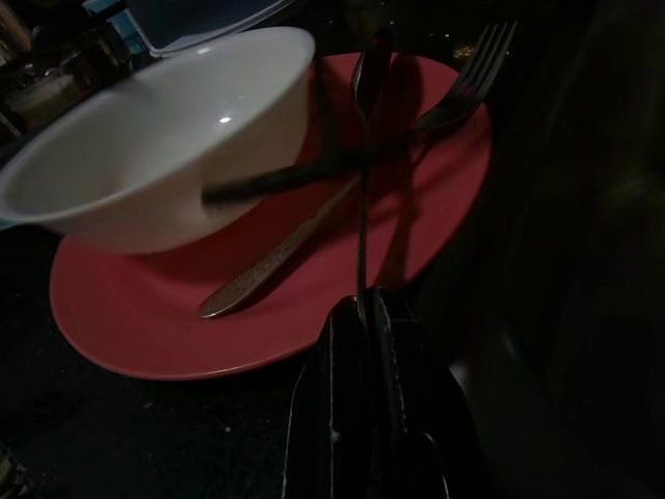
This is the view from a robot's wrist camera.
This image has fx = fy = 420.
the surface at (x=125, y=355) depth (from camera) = 146 millimeters.
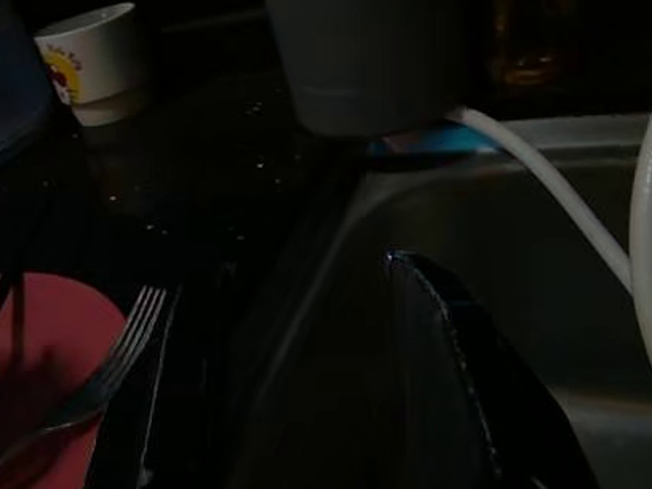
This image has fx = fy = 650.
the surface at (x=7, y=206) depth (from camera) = 399 millimeters.
